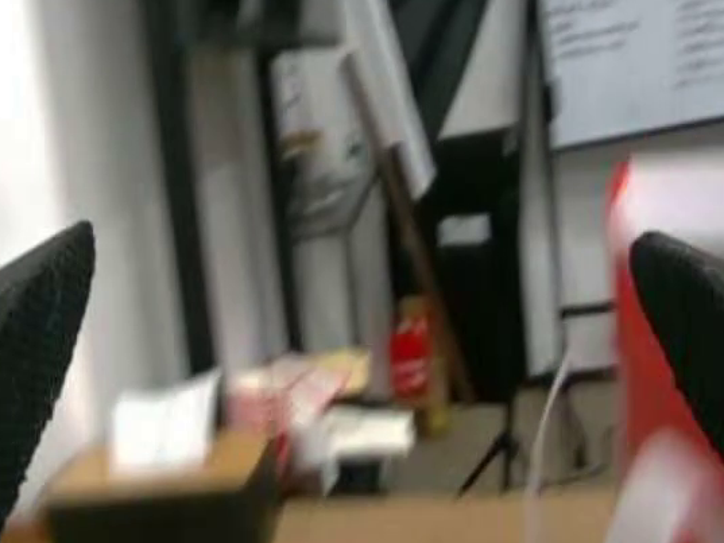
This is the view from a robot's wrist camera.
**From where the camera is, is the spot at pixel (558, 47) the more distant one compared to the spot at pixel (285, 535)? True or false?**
true

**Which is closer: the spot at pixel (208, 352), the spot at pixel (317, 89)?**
the spot at pixel (208, 352)

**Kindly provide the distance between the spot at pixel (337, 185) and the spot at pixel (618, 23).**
1.14 m

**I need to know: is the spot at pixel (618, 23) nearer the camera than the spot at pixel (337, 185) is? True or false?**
false

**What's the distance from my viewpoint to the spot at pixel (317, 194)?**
1.91 m

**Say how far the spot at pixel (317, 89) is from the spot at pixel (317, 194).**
0.54 m

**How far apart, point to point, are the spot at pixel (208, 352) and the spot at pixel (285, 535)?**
0.21 m

